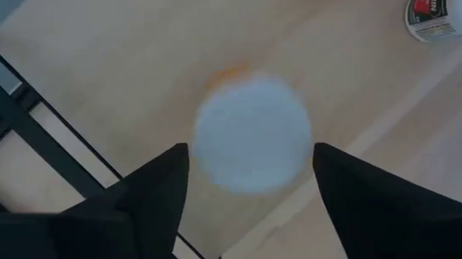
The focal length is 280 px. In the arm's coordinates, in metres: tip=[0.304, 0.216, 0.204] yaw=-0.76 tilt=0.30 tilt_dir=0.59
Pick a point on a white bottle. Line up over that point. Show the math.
White bottle: pixel (454, 4)
Going straight down, the gripper lands at: (252, 156)
Offset right in the image ≈ 0.106 m
Offset up in the image ≈ 0.070 m
Image right, in the arm's axes = (cos(yaw), sin(yaw)) = (cos(-0.76), sin(-0.76)) = (0.725, -0.689)
Image up, in the arm's axes = (-sin(yaw), cos(yaw)) = (0.689, 0.725)
Move = offset right × image right + offset up × image up = 0.106 × (0.725, -0.689) + 0.070 × (0.689, 0.725) = (0.125, -0.022) m
New position = tip + move = (0.304, 0.216) + (0.125, -0.022) = (0.429, 0.194) m
Distance to move = √(0.125² + (-0.022)²) = 0.127 m
Lined up already (within 0.02 m)? 0.127 ≥ 0.02, so no
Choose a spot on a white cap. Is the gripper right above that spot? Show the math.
White cap: pixel (249, 144)
Going straight down, the gripper lands at: (252, 156)
Offset right in the image ≈ -0.004 m
Offset up in the image ≈ 0.009 m
Image right, in the arm's axes = (cos(yaw), sin(yaw)) = (cos(-0.76), sin(-0.76)) = (0.725, -0.689)
Image up, in the arm's axes = (-sin(yaw), cos(yaw)) = (0.689, 0.725)
Move = offset right × image right + offset up × image up = -0.004 × (0.725, -0.689) + 0.009 × (0.689, 0.725) = (0.003, 0.009) m
New position = tip + move = (0.304, 0.216) + (0.003, 0.009) = (0.307, 0.225) m
Distance to move = √(0.003² + 0.009²) = 0.009 m
Lined up (within 0.02 m)? 0.009 < 0.02, so yes
